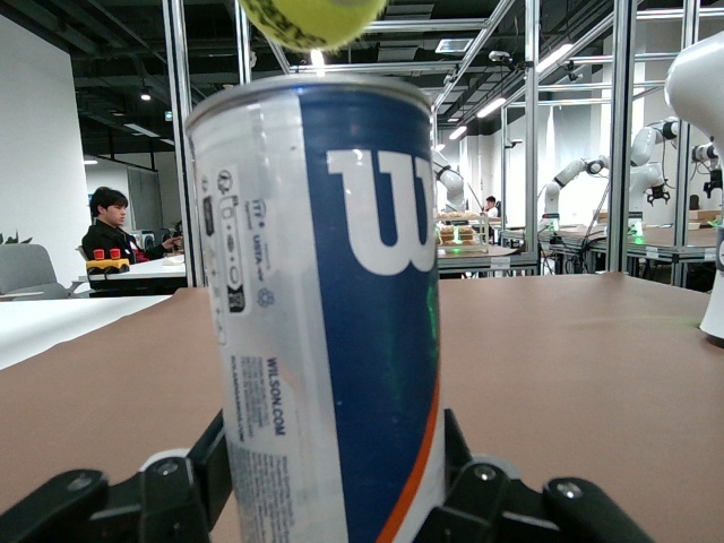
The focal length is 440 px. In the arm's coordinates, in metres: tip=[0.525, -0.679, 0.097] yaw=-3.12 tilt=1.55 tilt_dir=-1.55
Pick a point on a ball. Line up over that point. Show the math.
Ball: pixel (313, 17)
Where the gripper would land: below the image
Offset right in the image ≈ 0.000 m
Offset up in the image ≈ 0.011 m
Image right, in the arm's axes = (cos(yaw), sin(yaw)) = (cos(-3.12), sin(-3.12)) = (-1.000, -0.022)
Image up, in the arm's axes = (-sin(yaw), cos(yaw)) = (0.022, -1.000)
Move = offset right × image right + offset up × image up = 0.000 × (-1.000, -0.022) + 0.011 × (0.022, -1.000) = (0.000, -0.011) m
Target = tip + move = (0.525, -0.679) + (0.000, -0.011) = (0.525, -0.690) m
Length of the move = √(0.000² + (-0.011)²) = 0.011 m
Already lined up (within 0.02 m)? 0.011 < 0.02, so yes
